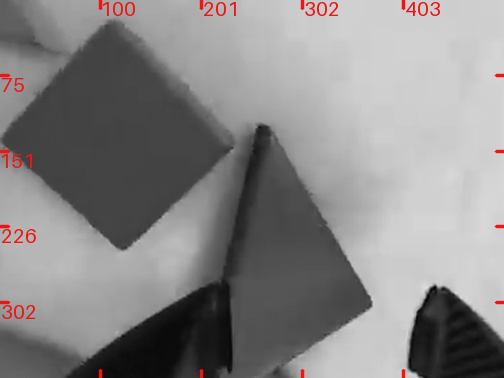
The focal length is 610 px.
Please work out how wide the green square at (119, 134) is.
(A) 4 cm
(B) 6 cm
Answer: A
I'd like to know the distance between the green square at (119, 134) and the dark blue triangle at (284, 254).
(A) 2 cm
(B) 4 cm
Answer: B
